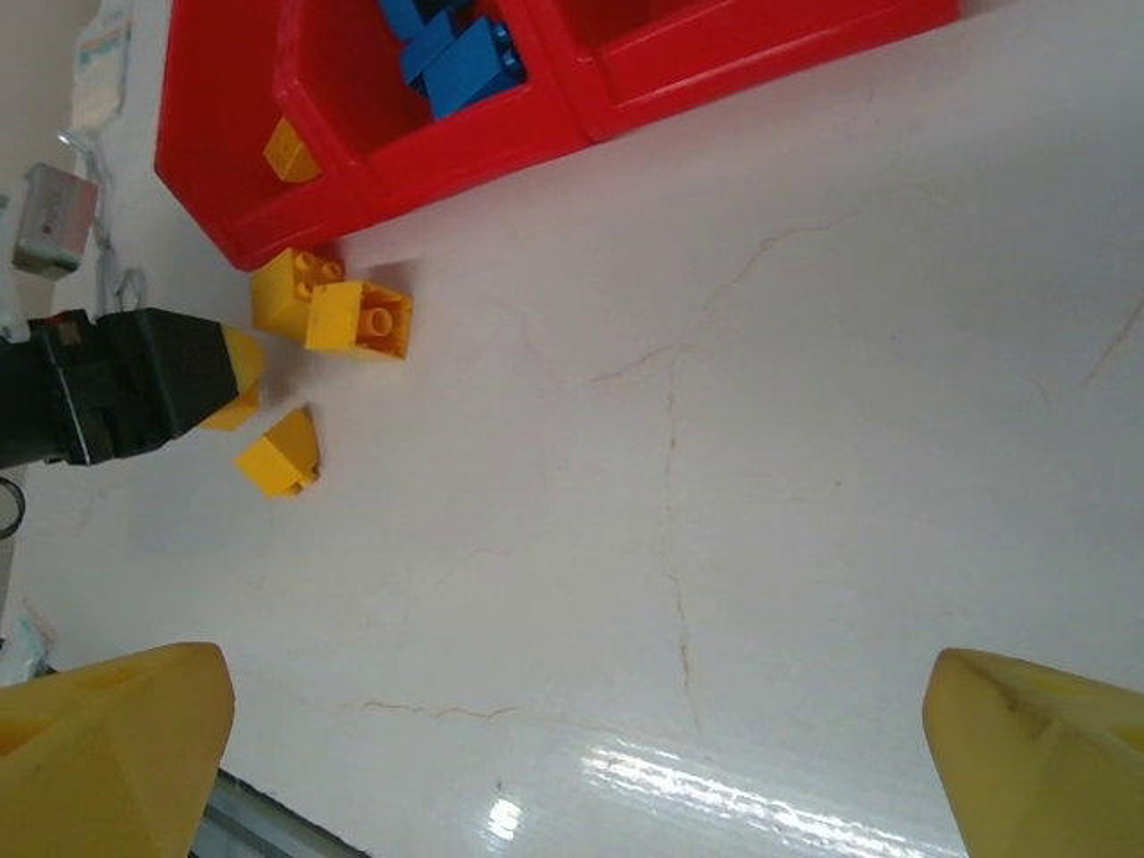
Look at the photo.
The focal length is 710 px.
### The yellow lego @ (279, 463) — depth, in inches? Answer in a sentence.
From the lens, the yellow lego @ (279, 463) is about 14.1 in away.

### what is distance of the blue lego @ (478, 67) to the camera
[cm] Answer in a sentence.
The blue lego @ (478, 67) sits 28.8 cm from the camera.

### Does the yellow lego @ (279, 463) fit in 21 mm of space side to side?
Nope.

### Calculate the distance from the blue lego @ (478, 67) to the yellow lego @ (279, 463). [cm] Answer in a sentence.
Taking depth into account, the blue lego @ (478, 67) and the yellow lego @ (279, 463) are 21.3 cm apart.

